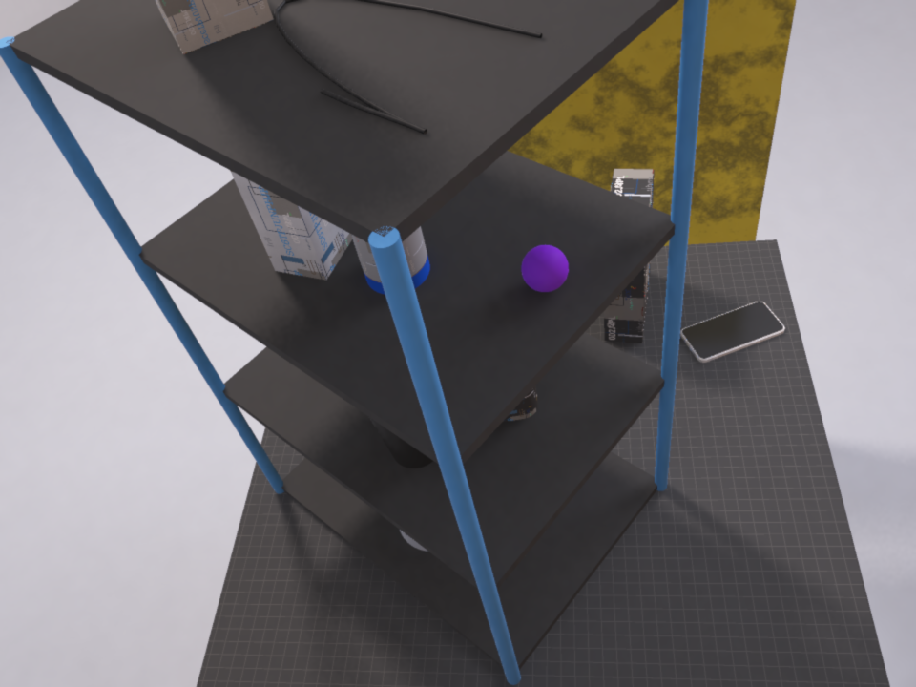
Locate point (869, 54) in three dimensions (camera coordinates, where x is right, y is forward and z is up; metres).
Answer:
(1.494, 2.978, 1.047)

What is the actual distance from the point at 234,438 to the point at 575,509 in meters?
1.436

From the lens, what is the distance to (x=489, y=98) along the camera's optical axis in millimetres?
502

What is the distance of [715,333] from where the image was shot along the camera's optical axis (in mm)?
1237

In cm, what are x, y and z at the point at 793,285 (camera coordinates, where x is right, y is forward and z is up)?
(95.5, 233.8, 16.4)

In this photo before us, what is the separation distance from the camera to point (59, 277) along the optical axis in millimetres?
2856

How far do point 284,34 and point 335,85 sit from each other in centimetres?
8.2

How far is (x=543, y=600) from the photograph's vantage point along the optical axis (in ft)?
3.306

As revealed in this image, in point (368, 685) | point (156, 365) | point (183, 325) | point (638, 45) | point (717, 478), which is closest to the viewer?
point (183, 325)

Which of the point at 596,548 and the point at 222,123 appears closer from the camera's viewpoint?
the point at 222,123

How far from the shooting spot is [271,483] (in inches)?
45.59

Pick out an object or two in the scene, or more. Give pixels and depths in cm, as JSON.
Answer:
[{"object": "ball", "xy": [545, 268], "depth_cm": 67.8}]

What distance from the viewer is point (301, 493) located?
1.159m

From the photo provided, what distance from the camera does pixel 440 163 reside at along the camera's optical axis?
1.536 feet

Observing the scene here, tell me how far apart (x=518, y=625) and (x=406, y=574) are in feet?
0.521

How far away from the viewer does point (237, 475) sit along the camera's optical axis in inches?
86.78

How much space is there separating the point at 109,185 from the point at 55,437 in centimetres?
119.2

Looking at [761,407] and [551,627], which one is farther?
[761,407]
